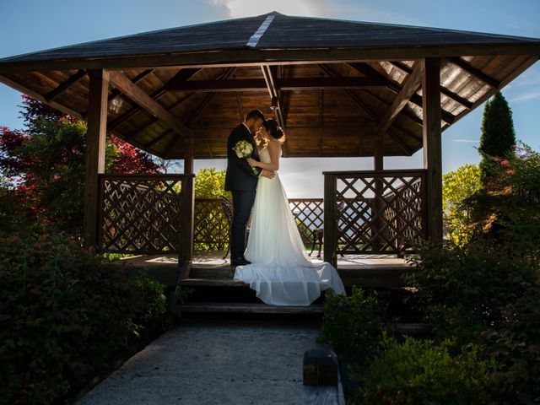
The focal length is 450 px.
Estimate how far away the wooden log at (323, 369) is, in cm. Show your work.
Opposite edges: (321, 348), (321, 386)
True size ≈ 15.6 cm
Size in pixels = 386 - 348 = 38 px
Distance = focal length × true size / size in pixels = 450 × 15.6 / 38 = 184.7 cm
